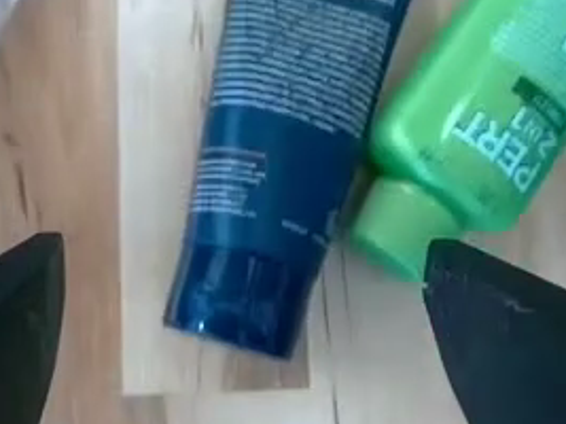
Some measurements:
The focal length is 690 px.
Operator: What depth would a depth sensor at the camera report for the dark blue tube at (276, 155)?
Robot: About 14.2 centimeters.
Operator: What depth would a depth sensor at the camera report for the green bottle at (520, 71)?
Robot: About 15.2 centimeters.
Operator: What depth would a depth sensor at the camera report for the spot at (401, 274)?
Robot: About 15.6 centimeters.
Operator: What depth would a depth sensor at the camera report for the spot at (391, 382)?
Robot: About 16.9 centimeters.
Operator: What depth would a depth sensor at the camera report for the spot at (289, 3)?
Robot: About 15.1 centimeters.
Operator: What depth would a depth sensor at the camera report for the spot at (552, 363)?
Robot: About 8.1 centimeters.
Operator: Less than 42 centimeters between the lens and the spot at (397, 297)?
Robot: Yes.
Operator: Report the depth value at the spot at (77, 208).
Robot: About 15.5 centimeters.
